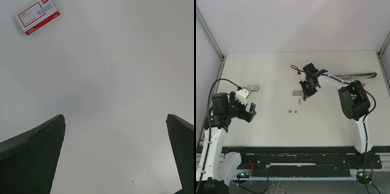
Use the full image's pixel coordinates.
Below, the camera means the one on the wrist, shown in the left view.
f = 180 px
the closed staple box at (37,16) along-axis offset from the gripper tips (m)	0.21
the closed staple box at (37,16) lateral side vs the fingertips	left
